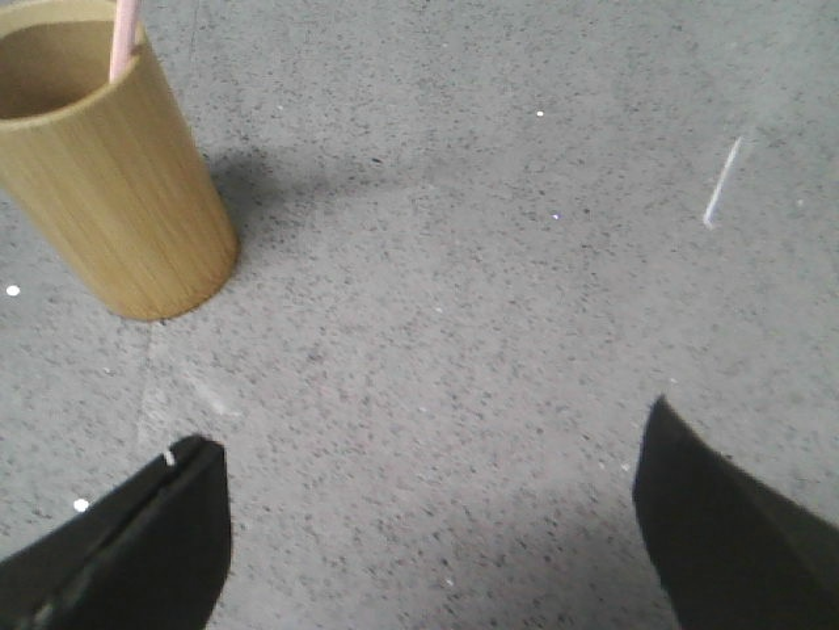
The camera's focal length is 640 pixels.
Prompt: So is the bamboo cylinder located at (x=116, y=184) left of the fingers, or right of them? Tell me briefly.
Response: Hmm, left.

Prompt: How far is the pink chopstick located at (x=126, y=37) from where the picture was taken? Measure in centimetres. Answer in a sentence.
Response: The camera is 24.1 centimeters from the pink chopstick located at (x=126, y=37).

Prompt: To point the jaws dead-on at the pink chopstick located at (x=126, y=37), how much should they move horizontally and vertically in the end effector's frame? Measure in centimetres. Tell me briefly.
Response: Slide 11.1 centimeters left and 7.7 centimeters up.

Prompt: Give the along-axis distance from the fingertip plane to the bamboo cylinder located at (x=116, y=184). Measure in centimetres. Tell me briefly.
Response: Around 16.1 centimeters forward.

